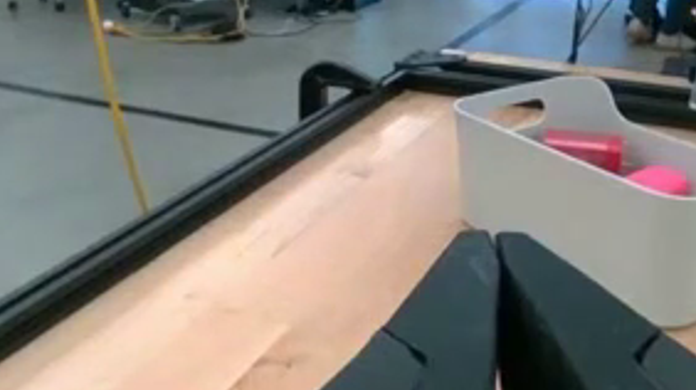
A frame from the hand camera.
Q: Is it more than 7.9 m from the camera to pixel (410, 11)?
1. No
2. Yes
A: 1
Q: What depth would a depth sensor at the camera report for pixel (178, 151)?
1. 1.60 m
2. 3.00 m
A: 2
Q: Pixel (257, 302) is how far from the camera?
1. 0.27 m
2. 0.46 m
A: 2
